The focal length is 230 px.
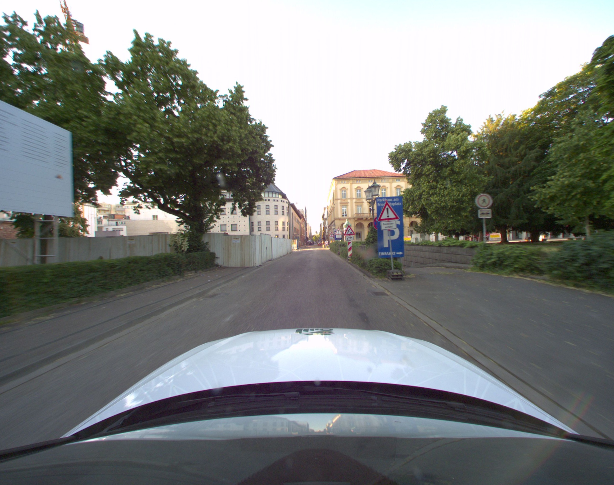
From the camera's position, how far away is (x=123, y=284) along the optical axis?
24.1ft

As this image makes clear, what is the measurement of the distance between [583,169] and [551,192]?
1.83 metres

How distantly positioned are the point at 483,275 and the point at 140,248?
58.7 feet

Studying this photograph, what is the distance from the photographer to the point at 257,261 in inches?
585

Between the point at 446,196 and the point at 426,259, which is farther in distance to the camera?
the point at 446,196

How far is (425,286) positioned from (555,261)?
344 cm

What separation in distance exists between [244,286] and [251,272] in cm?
415

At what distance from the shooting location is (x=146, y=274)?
333 inches

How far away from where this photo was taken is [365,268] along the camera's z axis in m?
11.3

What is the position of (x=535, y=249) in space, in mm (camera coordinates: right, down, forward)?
(7554, 288, 7737)

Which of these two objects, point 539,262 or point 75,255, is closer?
point 539,262

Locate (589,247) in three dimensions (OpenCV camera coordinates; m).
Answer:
(6.80, 0.15, 5.61)

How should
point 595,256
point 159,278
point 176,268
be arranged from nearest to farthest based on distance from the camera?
point 595,256 < point 159,278 < point 176,268

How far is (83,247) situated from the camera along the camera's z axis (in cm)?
1427

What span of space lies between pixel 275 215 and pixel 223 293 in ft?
149

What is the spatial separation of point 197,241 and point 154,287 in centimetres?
555

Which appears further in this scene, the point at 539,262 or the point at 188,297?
the point at 539,262

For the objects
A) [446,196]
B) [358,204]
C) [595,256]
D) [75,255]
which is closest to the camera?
[595,256]

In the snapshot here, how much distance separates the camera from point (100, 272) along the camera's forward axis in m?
6.59

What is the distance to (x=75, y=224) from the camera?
36.6 meters

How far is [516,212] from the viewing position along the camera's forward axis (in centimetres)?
2183

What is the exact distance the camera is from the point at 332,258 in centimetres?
2009

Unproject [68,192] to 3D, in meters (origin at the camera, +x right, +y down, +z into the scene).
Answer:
(-7.37, -1.46, 6.97)
